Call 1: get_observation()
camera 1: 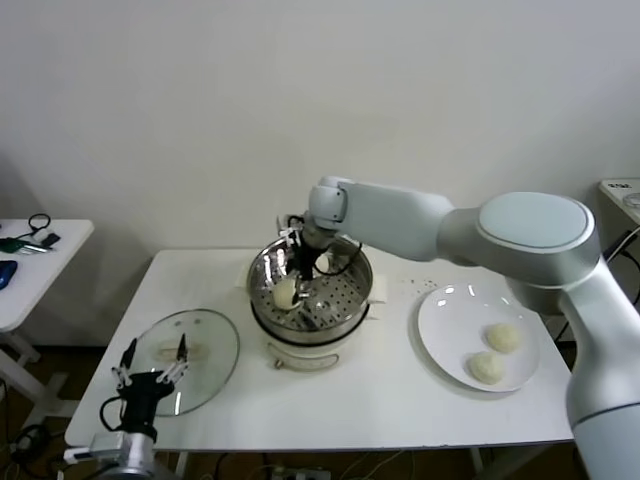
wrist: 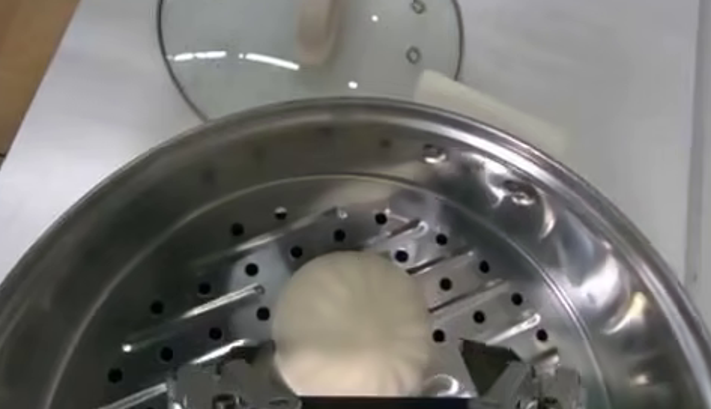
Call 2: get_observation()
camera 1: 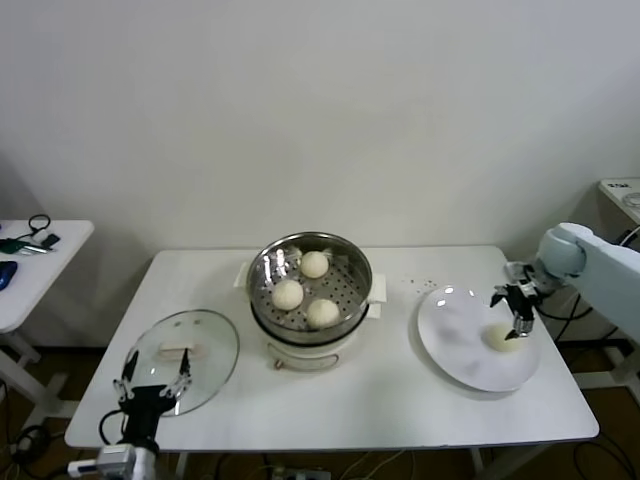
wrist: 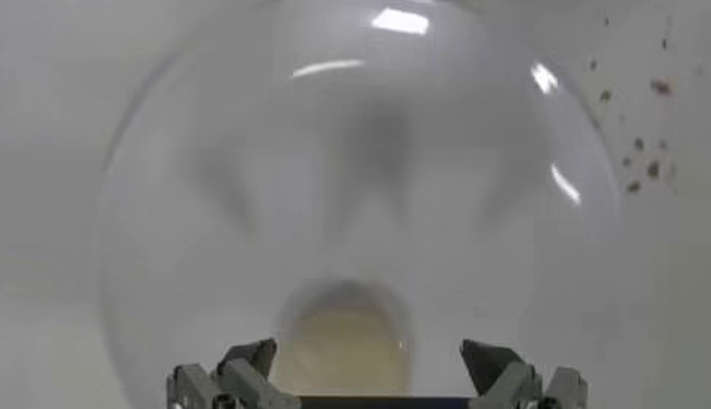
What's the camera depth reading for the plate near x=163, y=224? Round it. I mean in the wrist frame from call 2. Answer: Approximately 29 cm.
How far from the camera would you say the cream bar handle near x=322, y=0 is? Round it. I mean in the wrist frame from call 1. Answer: Approximately 42 cm.
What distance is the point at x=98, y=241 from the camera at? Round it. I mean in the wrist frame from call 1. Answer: Approximately 19 cm.
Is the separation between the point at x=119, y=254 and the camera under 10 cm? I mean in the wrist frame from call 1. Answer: No.
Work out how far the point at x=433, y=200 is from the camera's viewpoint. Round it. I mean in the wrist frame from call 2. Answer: Approximately 32 cm.
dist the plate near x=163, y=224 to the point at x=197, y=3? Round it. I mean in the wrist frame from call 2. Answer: Approximately 14 cm.
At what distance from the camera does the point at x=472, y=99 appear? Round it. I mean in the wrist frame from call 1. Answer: Approximately 24 cm.
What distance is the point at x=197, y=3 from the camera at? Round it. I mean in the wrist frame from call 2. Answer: Approximately 31 cm.
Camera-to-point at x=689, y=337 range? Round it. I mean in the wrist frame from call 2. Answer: Approximately 34 cm.
